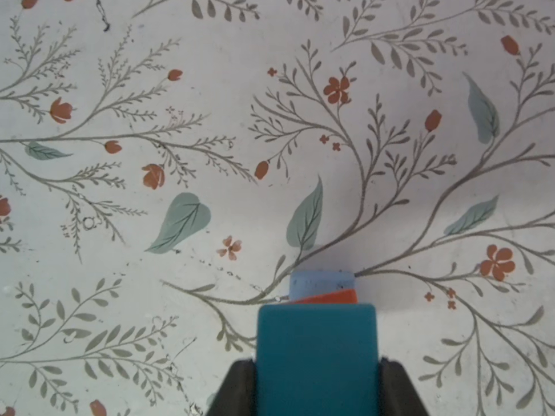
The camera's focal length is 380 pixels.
Would a camera move just long enough to touch the teal block at (316, 342) be too short to touch the light blue block at (308, 283)?
yes
Would a camera move just long enough to touch the light blue block at (308, 283) be too short to touch the teal block at (316, 342)?
no
